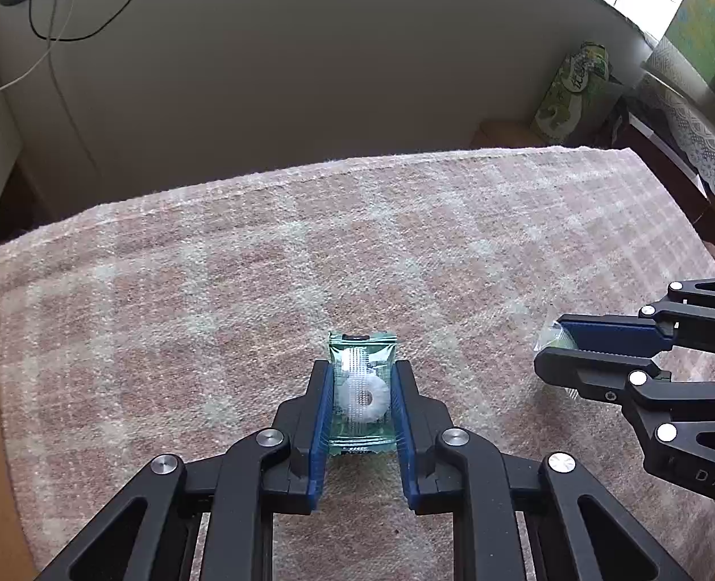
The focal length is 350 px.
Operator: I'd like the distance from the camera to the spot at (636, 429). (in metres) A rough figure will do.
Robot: ~0.08 meters
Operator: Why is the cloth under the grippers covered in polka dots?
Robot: The cloth doesn't have polka dots; it has a checked pattern.
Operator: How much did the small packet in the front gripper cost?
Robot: I can't tell its price from the photo.
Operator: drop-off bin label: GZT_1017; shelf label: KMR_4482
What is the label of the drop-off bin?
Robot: The drop-off bin label is GZT_1017.
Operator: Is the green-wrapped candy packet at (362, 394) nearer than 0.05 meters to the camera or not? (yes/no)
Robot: no
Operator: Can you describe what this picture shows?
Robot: Two dark robotic grippers, one in front and one reaching in from the right, each hold a small clear-wrapped item over a checked cloth.
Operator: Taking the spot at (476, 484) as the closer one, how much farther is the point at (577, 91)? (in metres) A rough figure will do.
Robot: ~0.54 meters
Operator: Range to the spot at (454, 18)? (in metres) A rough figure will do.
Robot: ~0.46 meters
